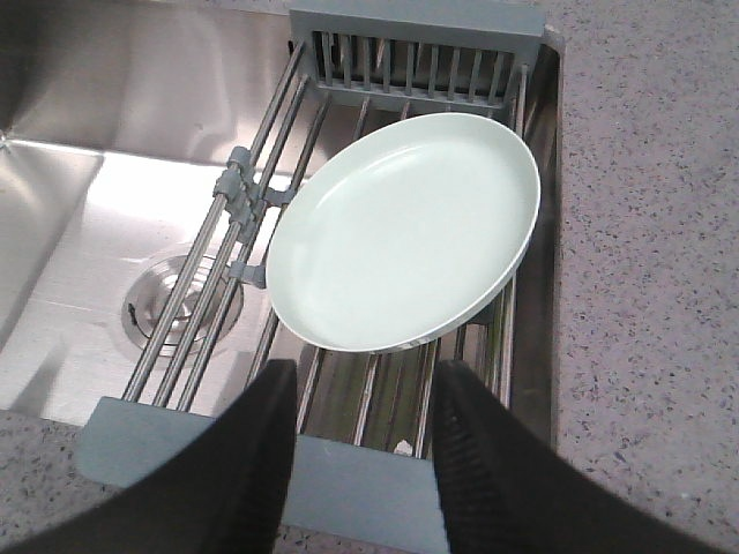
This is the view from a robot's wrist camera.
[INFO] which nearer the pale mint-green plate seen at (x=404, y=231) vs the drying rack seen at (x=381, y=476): the drying rack
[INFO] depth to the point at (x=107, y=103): 56.4 cm
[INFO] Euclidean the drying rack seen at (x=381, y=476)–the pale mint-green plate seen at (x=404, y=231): 16.8 cm
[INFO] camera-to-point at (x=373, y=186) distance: 39.8 cm
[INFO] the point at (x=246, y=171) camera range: 36.6 cm
